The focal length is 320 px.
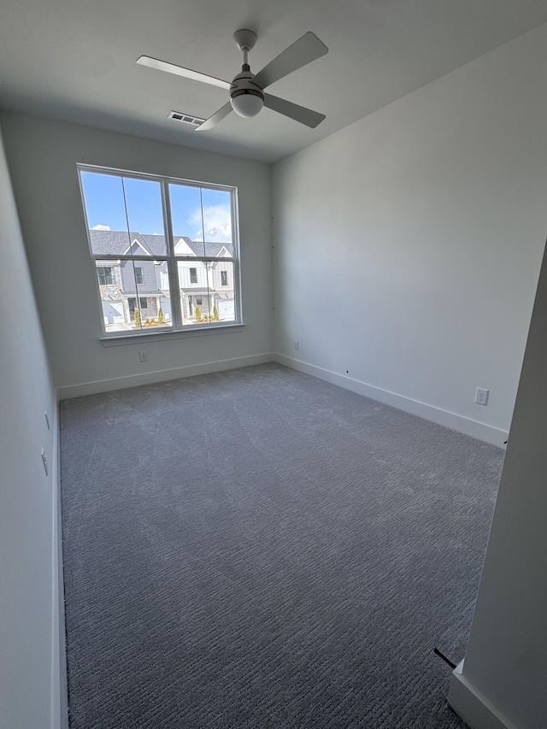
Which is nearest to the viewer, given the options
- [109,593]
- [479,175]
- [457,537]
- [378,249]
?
[109,593]

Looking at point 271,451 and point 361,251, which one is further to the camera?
point 361,251

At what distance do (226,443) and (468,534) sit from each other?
171 centimetres

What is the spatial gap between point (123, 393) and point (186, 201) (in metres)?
2.43

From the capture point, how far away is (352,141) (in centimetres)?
317

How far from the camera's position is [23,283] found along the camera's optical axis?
8.00ft

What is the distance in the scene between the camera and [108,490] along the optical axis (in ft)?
6.68

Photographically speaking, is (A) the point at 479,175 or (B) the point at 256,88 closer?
(B) the point at 256,88

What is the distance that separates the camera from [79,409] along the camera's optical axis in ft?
10.6

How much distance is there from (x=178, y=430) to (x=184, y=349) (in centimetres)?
161

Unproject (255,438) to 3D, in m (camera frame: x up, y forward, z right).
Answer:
(-0.62, 2.66, -0.15)

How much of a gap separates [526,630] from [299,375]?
3.51 metres

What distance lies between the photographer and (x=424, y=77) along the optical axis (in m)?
2.39

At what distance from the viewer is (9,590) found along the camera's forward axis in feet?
2.50

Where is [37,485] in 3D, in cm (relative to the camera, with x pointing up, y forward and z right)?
(-53, 141, -104)

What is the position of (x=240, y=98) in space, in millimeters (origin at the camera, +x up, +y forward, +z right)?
(1603, 1927, -198)

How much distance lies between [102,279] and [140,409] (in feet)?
5.09

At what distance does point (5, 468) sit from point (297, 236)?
3872 millimetres

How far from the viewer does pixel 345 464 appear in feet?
7.48

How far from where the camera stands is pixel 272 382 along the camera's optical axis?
157 inches

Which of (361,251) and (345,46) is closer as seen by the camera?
(345,46)

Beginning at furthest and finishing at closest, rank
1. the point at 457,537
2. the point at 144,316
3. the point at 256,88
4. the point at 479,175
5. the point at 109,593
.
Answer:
the point at 144,316 > the point at 479,175 > the point at 256,88 > the point at 457,537 > the point at 109,593

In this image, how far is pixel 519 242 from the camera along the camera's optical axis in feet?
7.16
